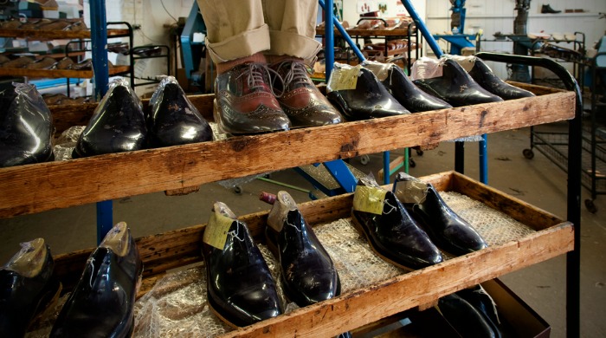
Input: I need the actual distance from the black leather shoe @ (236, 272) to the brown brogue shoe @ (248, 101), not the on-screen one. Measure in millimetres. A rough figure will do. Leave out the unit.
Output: 336
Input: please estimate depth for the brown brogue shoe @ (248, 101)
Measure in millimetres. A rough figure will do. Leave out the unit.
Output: 1058
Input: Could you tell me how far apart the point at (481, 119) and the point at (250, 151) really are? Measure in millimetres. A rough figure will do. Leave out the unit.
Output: 471
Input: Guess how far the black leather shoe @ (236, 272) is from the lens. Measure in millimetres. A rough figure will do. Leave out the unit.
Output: 1140
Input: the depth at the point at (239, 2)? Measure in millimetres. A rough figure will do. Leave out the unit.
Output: 1074
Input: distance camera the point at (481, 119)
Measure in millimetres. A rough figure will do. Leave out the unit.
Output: 1132
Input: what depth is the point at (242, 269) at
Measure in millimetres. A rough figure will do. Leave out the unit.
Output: 1146
